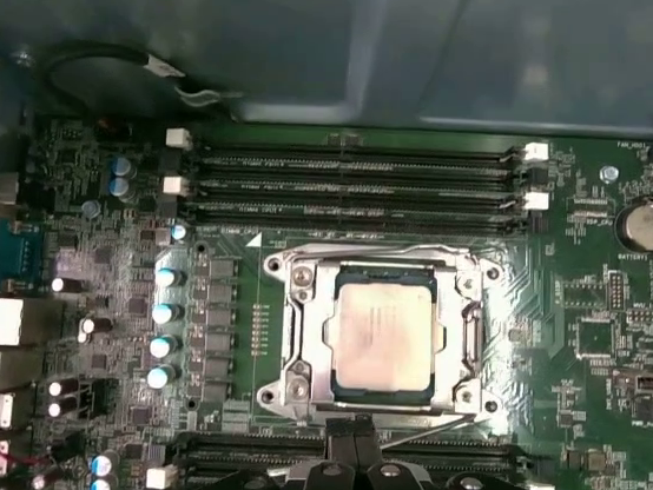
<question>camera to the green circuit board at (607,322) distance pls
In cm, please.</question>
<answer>Looks like 20.1 centimetres.</answer>
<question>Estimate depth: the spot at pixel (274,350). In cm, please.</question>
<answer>The camera is 19.7 centimetres from the spot at pixel (274,350).</answer>
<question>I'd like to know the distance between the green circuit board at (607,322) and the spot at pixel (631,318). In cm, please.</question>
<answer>Somewhere around 1.1 centimetres.</answer>
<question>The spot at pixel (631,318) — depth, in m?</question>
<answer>It's roughly 0.201 metres from the lens.</answer>
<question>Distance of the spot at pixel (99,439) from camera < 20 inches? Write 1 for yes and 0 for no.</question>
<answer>1</answer>
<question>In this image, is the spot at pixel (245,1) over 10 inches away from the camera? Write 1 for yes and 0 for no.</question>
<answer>0</answer>
